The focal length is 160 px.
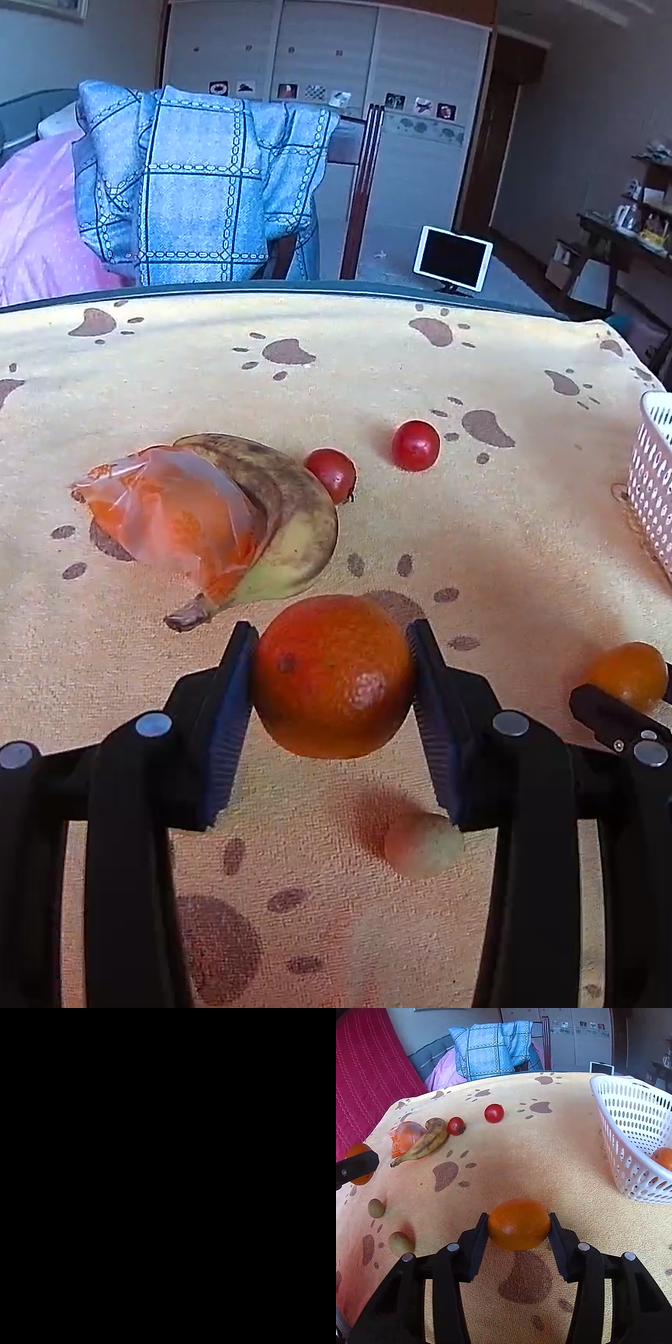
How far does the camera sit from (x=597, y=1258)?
0.061m

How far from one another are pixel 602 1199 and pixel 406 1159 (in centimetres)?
23.9

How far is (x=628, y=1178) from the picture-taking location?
85mm

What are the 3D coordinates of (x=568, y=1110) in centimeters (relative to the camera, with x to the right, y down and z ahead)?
(10.0, -10.6, 22.4)

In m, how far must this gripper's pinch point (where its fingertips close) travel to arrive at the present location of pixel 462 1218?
0.054

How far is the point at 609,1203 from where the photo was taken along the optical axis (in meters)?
0.119

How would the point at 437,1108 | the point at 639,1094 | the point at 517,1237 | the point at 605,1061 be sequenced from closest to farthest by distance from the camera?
the point at 517,1237 < the point at 639,1094 < the point at 437,1108 < the point at 605,1061

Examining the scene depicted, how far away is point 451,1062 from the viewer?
1064mm

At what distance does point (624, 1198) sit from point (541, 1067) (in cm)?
86.4

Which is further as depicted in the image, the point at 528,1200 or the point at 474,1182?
the point at 474,1182

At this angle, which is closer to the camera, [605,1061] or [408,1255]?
[408,1255]

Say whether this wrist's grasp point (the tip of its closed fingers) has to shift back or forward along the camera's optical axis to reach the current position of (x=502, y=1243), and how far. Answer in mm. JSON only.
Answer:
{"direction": "back", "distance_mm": 28}

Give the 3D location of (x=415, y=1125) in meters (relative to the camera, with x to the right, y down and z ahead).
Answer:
(-0.145, -0.081, 0.218)

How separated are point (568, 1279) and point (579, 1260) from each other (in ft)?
0.041

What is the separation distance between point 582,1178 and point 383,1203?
259 millimetres

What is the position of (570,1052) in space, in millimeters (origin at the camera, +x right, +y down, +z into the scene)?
(1330, -2648, 2395)

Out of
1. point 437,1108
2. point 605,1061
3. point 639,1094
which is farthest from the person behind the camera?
point 605,1061

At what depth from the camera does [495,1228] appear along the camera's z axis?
10.2 centimetres

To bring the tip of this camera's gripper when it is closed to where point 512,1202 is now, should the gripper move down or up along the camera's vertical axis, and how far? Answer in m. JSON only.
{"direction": "up", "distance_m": 0.019}

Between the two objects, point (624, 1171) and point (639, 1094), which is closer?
point (624, 1171)

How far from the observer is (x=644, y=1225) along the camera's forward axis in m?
0.095

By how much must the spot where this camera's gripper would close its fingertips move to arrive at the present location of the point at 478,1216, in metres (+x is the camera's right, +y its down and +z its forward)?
(-0.035, -0.001, 0.013)

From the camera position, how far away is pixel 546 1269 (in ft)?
0.328

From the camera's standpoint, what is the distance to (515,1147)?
0.623ft

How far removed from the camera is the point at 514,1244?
0.322 feet

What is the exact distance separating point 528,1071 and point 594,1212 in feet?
1.486

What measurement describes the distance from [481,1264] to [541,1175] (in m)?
0.100
